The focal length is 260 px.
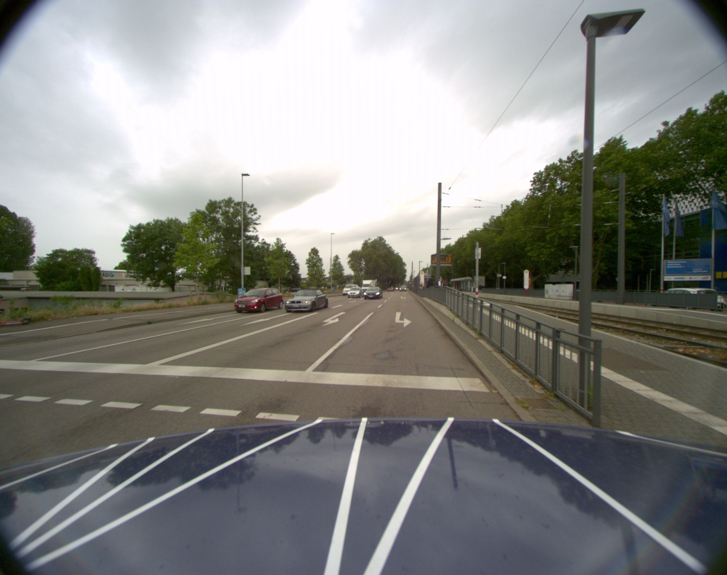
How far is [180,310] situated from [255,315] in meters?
5.63

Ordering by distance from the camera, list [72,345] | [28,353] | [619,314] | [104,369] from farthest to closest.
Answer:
[619,314] > [72,345] > [28,353] > [104,369]

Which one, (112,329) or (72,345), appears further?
(112,329)

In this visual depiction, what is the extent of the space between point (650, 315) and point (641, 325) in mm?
1267

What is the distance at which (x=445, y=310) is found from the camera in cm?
1188

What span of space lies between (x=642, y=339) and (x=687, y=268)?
29.2 m

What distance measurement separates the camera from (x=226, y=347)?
23.8 feet

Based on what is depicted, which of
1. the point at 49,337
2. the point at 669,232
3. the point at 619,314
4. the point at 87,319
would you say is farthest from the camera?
the point at 669,232

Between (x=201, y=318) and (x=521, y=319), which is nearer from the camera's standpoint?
(x=521, y=319)

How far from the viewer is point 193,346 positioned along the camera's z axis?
24.3ft

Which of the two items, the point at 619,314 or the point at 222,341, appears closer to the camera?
the point at 222,341

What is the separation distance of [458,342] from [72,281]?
259 ft

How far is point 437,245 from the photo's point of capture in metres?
18.5

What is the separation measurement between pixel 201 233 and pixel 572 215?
1782 inches

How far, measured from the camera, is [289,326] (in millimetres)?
10778

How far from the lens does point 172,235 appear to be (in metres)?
38.7

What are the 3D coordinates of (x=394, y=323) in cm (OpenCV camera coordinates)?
(130, 144, 1115)

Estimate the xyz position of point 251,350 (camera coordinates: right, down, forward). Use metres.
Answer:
(-3.01, 1.59, 6.77)

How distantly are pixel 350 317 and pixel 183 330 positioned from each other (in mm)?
7186

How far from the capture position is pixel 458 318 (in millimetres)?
9218

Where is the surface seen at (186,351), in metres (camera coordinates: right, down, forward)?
(-4.74, 1.62, 6.78)

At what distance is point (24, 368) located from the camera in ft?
18.2

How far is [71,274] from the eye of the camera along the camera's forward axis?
53817mm
